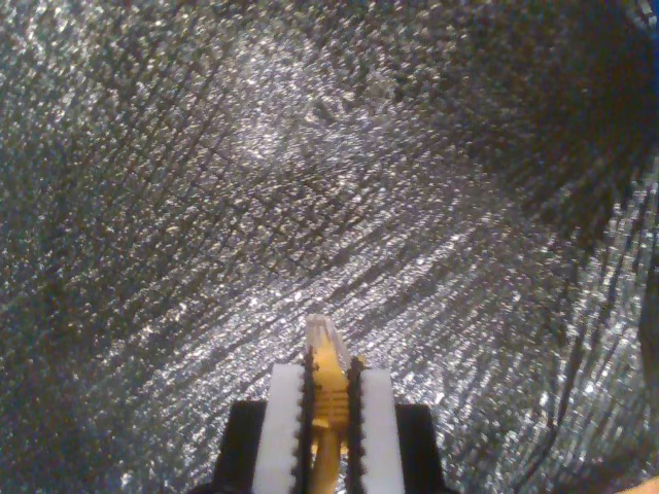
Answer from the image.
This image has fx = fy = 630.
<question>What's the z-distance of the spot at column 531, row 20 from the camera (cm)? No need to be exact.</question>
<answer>about 30 centimetres</answer>
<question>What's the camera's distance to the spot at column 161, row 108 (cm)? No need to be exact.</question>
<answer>about 28 centimetres</answer>
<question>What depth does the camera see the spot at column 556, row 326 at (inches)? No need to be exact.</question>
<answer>about 14 inches</answer>
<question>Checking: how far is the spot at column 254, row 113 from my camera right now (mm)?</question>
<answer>about 292 millimetres</answer>
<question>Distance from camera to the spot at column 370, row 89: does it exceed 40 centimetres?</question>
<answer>nope</answer>
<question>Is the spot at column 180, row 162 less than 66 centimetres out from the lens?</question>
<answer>yep</answer>
